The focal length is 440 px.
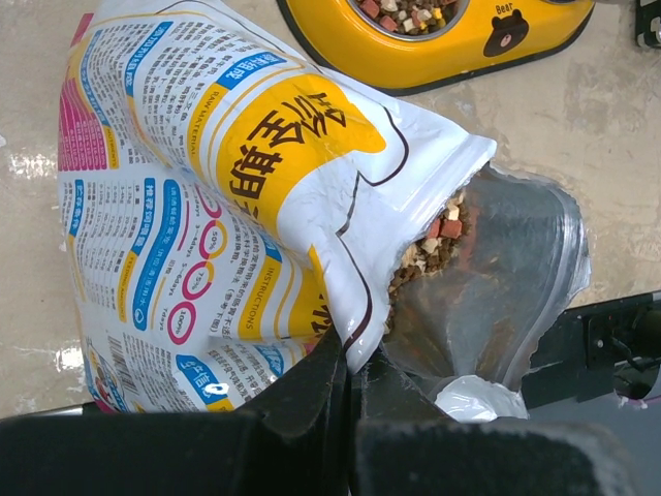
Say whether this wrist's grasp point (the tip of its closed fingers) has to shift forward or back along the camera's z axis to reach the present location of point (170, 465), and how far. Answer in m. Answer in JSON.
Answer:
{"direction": "back", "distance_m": 0.116}

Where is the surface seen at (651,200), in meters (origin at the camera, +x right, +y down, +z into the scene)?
(0.429, -0.063, 0.547)

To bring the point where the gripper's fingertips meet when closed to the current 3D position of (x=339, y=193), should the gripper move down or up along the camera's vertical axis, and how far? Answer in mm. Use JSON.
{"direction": "up", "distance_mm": 43}

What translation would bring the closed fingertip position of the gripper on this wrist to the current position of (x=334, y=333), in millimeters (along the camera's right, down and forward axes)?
(-8, -2, -25)

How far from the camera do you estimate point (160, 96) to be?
0.185 m

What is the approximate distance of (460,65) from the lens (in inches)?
16.77

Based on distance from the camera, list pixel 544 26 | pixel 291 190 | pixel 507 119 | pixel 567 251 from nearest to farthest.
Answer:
pixel 291 190, pixel 567 251, pixel 544 26, pixel 507 119

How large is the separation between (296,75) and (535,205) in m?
0.135

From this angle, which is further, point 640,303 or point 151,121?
point 640,303

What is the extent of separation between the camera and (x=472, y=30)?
1.308ft

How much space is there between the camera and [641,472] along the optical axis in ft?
1.911

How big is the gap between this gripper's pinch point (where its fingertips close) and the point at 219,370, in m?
0.074

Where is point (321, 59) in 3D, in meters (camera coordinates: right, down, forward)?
(-0.007, -0.171, 0.407)

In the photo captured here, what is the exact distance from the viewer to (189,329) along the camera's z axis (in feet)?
0.646

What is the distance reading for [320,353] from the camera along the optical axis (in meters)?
0.108

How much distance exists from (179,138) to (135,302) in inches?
3.43

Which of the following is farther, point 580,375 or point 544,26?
point 580,375

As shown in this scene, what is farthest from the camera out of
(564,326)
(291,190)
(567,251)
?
(564,326)

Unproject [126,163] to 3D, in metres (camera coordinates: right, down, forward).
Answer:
(-0.100, -0.042, 0.231)

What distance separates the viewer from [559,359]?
1.696 feet

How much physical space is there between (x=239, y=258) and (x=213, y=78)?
0.229 ft

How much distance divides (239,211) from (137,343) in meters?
0.098

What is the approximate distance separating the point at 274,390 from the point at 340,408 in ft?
0.053

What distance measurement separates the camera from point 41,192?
359mm

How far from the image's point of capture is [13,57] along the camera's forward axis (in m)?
0.346

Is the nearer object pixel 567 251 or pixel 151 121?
pixel 151 121

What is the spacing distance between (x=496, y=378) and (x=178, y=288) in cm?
15.2
